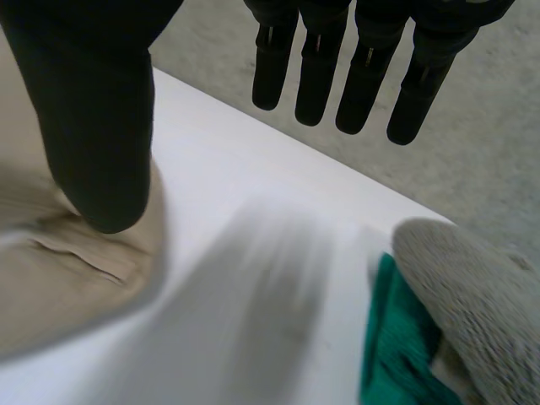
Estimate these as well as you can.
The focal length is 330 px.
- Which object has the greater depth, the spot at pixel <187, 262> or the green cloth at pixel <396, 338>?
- The spot at pixel <187, 262>.
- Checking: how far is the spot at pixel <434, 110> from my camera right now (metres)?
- 0.496m.
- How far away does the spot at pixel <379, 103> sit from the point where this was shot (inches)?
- 20.2in.
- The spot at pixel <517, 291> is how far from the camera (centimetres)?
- 17.4cm.
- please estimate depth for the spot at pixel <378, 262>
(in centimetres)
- 33.5cm.
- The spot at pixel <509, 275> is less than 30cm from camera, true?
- Yes.
